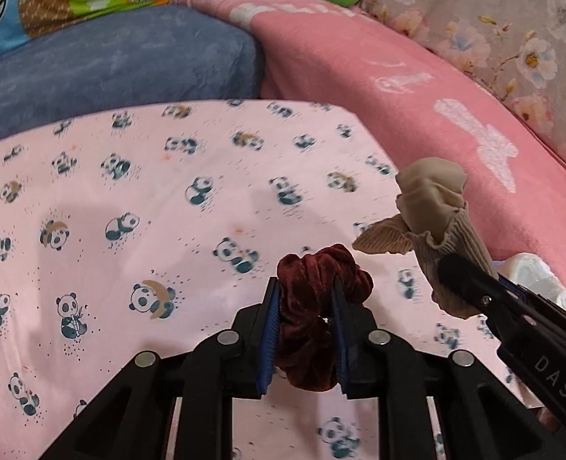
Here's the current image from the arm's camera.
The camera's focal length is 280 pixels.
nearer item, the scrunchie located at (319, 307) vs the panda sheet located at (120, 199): The scrunchie
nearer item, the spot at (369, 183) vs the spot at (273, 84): The spot at (369, 183)
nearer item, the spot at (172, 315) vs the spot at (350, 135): The spot at (172, 315)
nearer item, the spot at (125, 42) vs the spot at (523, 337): The spot at (523, 337)
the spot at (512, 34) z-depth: 49.1 centimeters
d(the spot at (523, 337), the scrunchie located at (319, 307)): 8.1 centimeters
